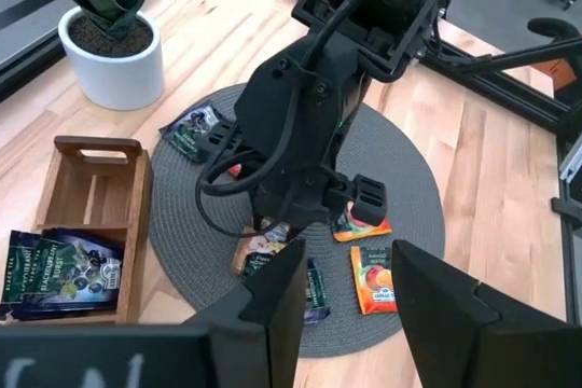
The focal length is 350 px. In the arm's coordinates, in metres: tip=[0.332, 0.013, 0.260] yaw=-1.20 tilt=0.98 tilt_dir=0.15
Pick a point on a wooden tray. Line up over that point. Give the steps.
Wooden tray: pixel (96, 190)
Where the gripper would land: (244, 374)
Gap right in the image ≈ -0.170 m
Gap up in the image ≈ 0.159 m
Image right, in the arm's axes = (cos(yaw), sin(yaw)) = (cos(-1.20), sin(-1.20)) = (0.362, -0.932)
Image up, in the arm's axes = (-sin(yaw), cos(yaw)) = (0.932, 0.362)
Move = gap right × image right + gap up × image up = -0.170 × (0.362, -0.932) + 0.159 × (0.932, 0.362) = (0.087, 0.216) m
Target = tip + move = (0.332, 0.013) + (0.087, 0.216) = (0.419, 0.229) m
Length of the move = √(0.087² + 0.216²) = 0.233 m
Lined up before moving (within 0.02 m)? 0.233 ≥ 0.02, so no
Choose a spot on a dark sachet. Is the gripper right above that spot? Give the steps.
Dark sachet: pixel (80, 259)
Where the gripper would land: (244, 374)
Gap right in the image ≈ -0.149 m
Gap up in the image ≈ 0.074 m
Image right, in the arm's axes = (cos(yaw), sin(yaw)) = (cos(-1.20), sin(-1.20)) = (0.362, -0.932)
Image up, in the arm's axes = (-sin(yaw), cos(yaw)) = (0.932, 0.362)
Move = gap right × image right + gap up × image up = -0.149 × (0.362, -0.932) + 0.074 × (0.932, 0.362) = (0.015, 0.166) m
Target = tip + move = (0.332, 0.013) + (0.015, 0.166) = (0.347, 0.179) m
Length of the move = √(0.015² + 0.166²) = 0.167 m
Lined up (within 0.02 m)? 0.167 ≥ 0.02, so no
